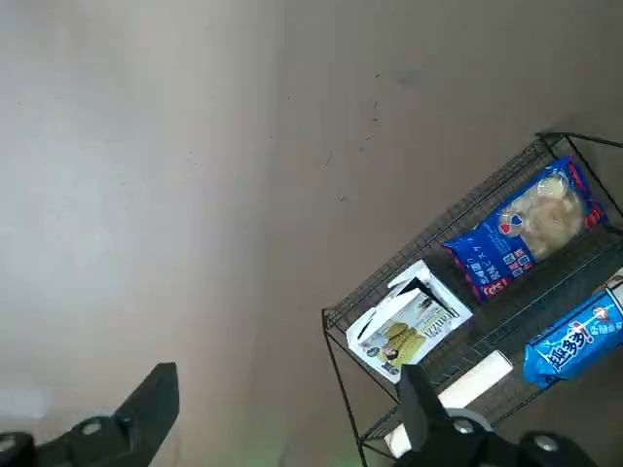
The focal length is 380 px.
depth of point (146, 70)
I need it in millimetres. roughly 500 mm
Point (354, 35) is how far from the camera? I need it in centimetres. roughly 48.6 cm
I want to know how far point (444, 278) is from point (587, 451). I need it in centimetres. roughly 41.2 cm
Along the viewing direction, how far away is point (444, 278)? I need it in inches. roughly 21.8 in
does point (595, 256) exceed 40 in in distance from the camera nope
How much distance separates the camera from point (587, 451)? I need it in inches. roughly 24.9 in
